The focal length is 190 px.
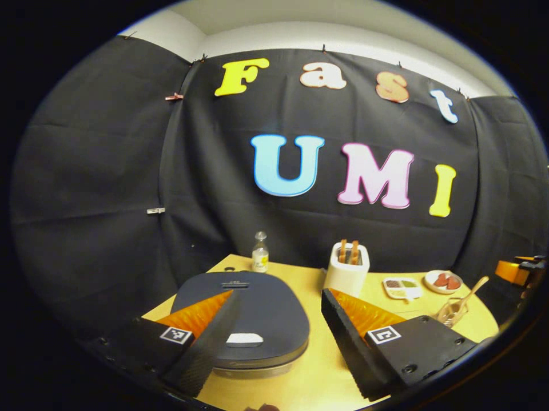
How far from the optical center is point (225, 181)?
0.86 meters

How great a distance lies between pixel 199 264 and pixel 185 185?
0.51 meters

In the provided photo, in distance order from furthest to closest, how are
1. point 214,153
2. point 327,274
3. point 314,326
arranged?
point 214,153 > point 327,274 > point 314,326

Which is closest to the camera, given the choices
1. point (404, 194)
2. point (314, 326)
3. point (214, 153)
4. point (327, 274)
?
point (314, 326)

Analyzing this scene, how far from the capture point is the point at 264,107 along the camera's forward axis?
796 mm

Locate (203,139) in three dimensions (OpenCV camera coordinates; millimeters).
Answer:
(-376, -393, 853)

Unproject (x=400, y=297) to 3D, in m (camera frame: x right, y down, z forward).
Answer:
(0.446, 0.376, 0.458)

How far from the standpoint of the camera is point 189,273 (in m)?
0.91

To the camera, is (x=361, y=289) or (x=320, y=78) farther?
(x=320, y=78)

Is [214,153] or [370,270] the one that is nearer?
[370,270]

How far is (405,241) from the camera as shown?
27.12 inches

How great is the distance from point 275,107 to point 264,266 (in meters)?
0.83

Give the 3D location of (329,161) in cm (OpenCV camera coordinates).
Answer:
(24.1, -22.2, 75.6)

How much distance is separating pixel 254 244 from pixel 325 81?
99.5 cm

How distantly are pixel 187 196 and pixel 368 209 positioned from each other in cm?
90.0

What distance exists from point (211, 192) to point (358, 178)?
0.69 m

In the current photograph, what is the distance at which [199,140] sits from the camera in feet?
2.80

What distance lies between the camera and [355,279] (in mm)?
469

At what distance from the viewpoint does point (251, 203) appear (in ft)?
2.79

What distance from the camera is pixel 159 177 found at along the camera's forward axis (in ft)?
2.82

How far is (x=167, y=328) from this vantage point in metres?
0.07

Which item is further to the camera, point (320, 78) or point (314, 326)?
point (320, 78)

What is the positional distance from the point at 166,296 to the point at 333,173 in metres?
1.21
